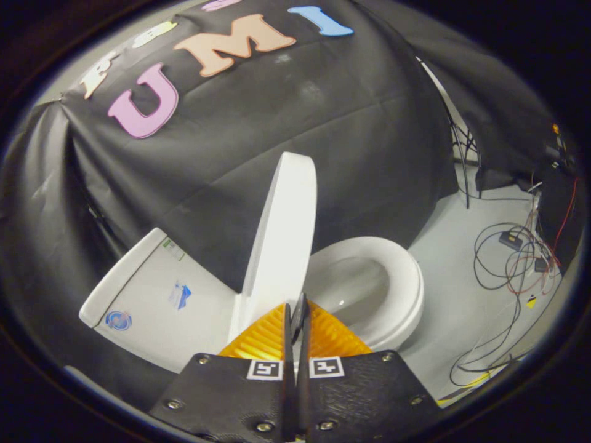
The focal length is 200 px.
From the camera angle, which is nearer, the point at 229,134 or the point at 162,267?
the point at 162,267

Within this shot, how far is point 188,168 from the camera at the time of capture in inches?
24.08

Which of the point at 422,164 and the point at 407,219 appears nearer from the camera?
the point at 422,164

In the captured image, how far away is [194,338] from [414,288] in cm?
43.9

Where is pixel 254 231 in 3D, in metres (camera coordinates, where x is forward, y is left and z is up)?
(0.741, 0.153, -0.040)

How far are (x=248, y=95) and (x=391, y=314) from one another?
761mm

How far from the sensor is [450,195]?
99.0 cm

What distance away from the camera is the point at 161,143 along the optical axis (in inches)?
21.96

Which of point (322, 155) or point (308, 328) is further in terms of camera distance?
point (322, 155)

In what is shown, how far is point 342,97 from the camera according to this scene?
0.54 m

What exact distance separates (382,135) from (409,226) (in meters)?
0.47

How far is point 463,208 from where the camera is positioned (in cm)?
84.3

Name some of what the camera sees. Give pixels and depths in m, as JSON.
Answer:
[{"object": "open seat", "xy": [396, 280], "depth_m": 0.332}, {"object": "toilet lid", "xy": [283, 237], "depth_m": 0.142}]

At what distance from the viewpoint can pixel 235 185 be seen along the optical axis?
0.65 metres

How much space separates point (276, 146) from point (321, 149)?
14.4 cm

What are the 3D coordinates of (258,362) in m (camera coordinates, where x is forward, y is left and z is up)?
(0.063, 0.015, -0.067)

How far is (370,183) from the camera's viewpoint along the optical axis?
2.260ft

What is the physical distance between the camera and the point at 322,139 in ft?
1.99
